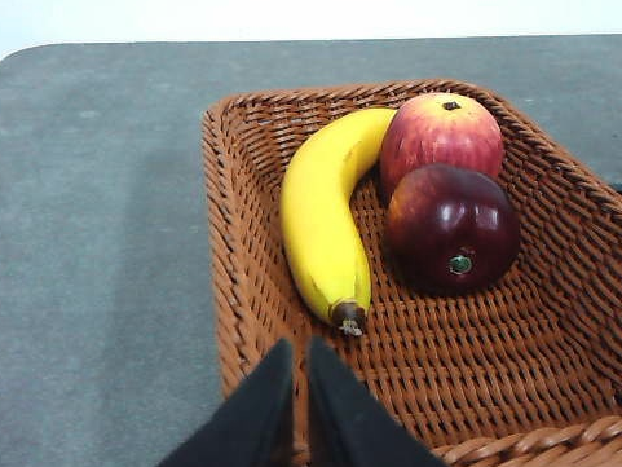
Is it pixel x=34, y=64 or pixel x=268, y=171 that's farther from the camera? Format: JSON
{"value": "pixel x=34, y=64"}

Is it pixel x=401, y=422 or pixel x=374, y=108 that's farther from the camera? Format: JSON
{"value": "pixel x=374, y=108"}

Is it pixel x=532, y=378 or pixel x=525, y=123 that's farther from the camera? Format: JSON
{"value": "pixel x=525, y=123"}

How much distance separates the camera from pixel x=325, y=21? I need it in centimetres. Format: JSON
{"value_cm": 66.9}

